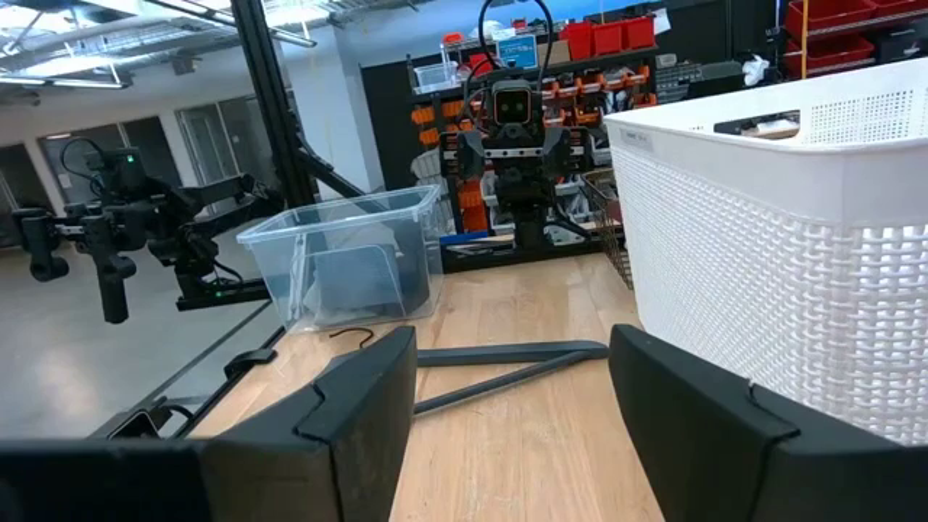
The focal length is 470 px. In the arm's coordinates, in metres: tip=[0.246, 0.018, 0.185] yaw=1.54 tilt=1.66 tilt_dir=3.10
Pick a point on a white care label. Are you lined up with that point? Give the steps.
White care label: at (635, 138)
Spot straight below the gripper: below the picture
Error right in the picture: about 0.127 m
Error up in the picture: about 0.275 m
Picture right, in the arm's axes = (cos(yaw), sin(yaw)) = (cos(1.54), sin(1.54)) = (0.031, 1.000)
Picture up, in the arm's axes = (-sin(yaw), cos(yaw)) = (-1.000, 0.031)
Move = error right * picture right + error up * picture up = 0.127 * (0.031, 1.000) + 0.275 * (-1.000, 0.031) = (-0.271, 0.136) m
Goal = tip + move = (0.246, 0.018) + (-0.271, 0.136) = (-0.025, 0.154) m
Length of the move = sqrt((-0.271)^2 + 0.136^2) = 0.303 m
Lined up (within 0.02 m)? 0.303 >= 0.02, so no
